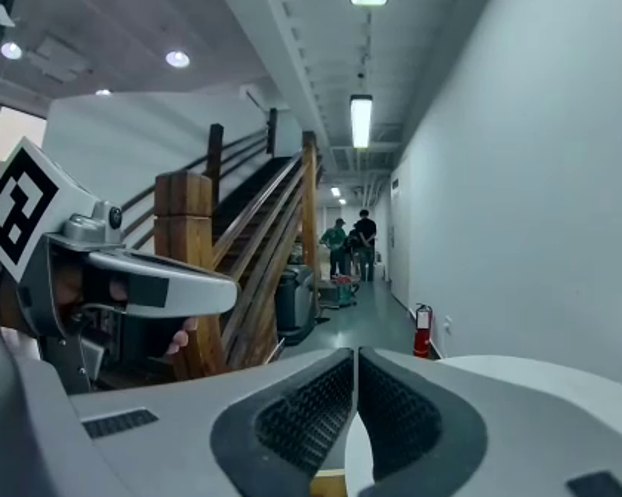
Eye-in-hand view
(1) At what distance from the camera does the spot at pixel (x=230, y=324) appear?
1) 1 ft
2) 4 ft
3) 2 ft
Solution: 2
(2) Looking at this photo, is the spot at pixel (x=416, y=67) or the spot at pixel (x=249, y=179) farther from where the picture was taken?
1) the spot at pixel (x=416, y=67)
2) the spot at pixel (x=249, y=179)
Solution: 2
(3) I'm checking: the spot at pixel (x=325, y=209) further than 9 ft from the camera?
1) Yes
2) No
Solution: 1
(4) What is the depth value of the spot at pixel (x=202, y=61)?
1) 2 ft
2) 8 ft
3) 4 ft
Solution: 2
(5) what is distance between the spot at pixel (x=202, y=61) and the spot at pixel (x=416, y=67)
1) 15 ft
2) 9 ft
Solution: 2
